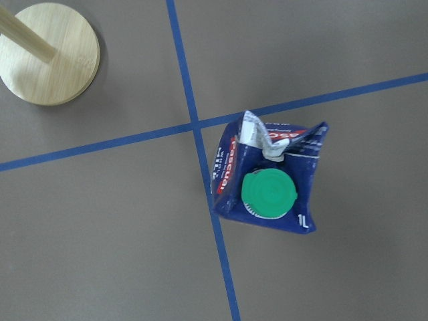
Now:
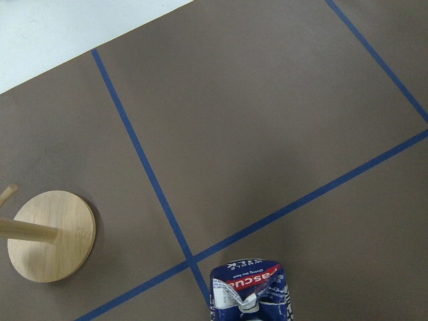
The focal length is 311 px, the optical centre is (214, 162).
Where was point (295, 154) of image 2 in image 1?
[341, 43]
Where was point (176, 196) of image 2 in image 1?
[196, 52]
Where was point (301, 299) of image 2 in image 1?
hidden
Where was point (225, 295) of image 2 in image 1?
[254, 132]
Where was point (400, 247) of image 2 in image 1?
[412, 170]
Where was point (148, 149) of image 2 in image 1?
out of view
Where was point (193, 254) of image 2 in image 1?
[199, 119]
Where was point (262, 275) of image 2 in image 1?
[290, 134]
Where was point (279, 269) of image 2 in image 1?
[322, 122]
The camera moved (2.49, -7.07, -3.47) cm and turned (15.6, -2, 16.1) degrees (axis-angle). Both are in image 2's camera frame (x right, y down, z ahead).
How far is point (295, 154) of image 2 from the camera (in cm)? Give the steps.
Same point in image 1: (341, 43)
Lens distortion: small
Corrected for the turn = (341, 43) rotated by (-15.6, 2, -16.1) degrees = (319, 102)
Parallax in y = 102 - 154 = -52 px
Pixels from centre = 102 - 162 = -60 px
Depth = (focal length * move down - pixels from centre * move ahead) / parallax = (311 * (-7.07) - (-60) * (-3.47)) / (-52) = (-2198.77 - 208.2) / (-52) = -2406.97 / (-52) = 46.3 cm
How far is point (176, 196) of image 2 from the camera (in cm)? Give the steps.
Same point in image 1: (196, 52)
Lens distortion: small
Corrected for the turn = (196, 52) rotated by (-15.6, 2, -16.1) degrees = (191, 147)
Parallax in y = 147 - 196 = -49 px
Pixels from centre = 147 - 162 = -15 px
Depth = (focal length * move down - pixels from centre * move ahead) / parallax = (311 * (-7.07) - (-15) * (-3.47)) / (-49) = (-2198.77 - 52.05) / (-49) = -2250.82 / (-49) = 45.9 cm
